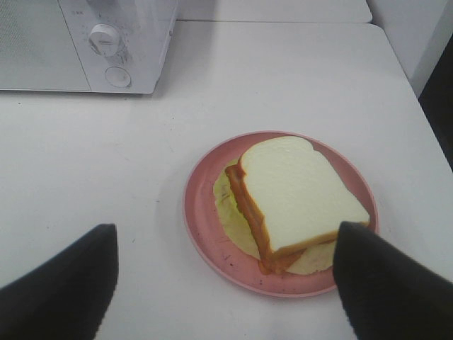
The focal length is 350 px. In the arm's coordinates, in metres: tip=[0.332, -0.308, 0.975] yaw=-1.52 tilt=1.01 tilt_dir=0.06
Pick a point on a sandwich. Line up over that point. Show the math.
Sandwich: at (294, 202)
Where the gripper would land: below the picture
Error right in the picture ≈ 0.073 m
Error up in the picture ≈ 0.130 m
Picture right, in the arm's axes = (cos(yaw), sin(yaw)) = (cos(-1.52), sin(-1.52)) = (0.051, -0.999)
Picture up, in the arm's axes = (-sin(yaw), cos(yaw)) = (0.999, 0.051)
Move = error right * picture right + error up * picture up = 0.073 * (0.051, -0.999) + 0.130 * (0.999, 0.051) = (0.134, -0.066) m
Goal = tip + move = (0.332, -0.308) + (0.134, -0.066) = (0.466, -0.374) m
Length of the move = sqrt(0.134^2 + (-0.066)^2) = 0.149 m
Lined up before the move (within 0.02 m)? 0.149 >= 0.02, so no
